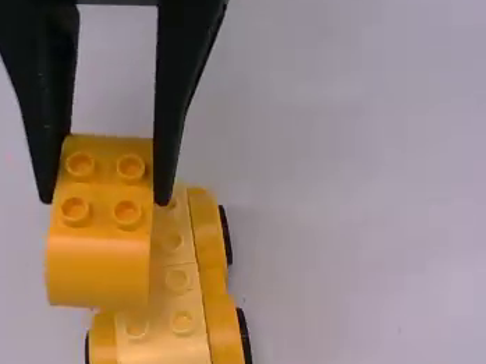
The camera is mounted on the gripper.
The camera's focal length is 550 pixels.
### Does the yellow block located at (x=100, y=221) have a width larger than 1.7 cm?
yes

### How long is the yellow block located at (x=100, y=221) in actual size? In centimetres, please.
That's around 5.5 cm.

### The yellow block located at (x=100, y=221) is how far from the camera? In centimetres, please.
It's roughly 16.7 cm from the lens.

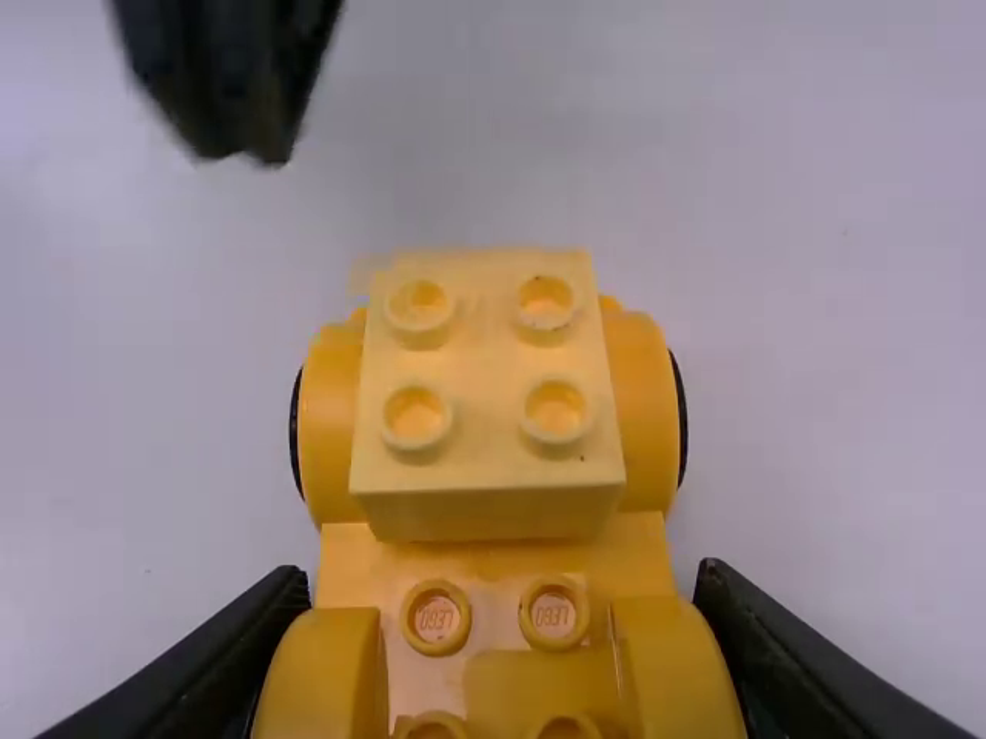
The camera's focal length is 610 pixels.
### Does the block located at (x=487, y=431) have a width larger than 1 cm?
yes

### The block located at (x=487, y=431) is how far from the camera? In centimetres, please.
It's roughly 7.4 cm from the lens.

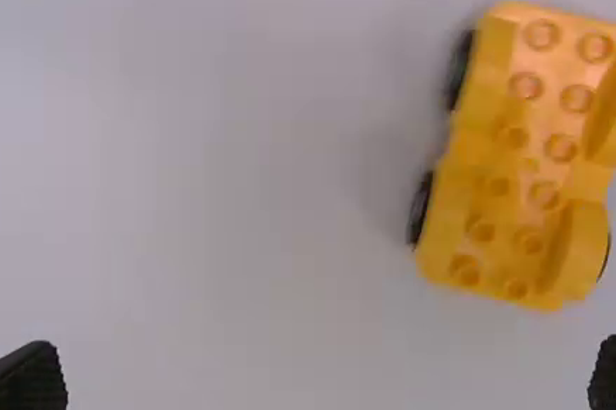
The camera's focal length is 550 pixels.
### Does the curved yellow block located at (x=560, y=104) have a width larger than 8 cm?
no

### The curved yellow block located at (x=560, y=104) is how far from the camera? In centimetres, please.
It's roughly 16.1 cm from the lens.

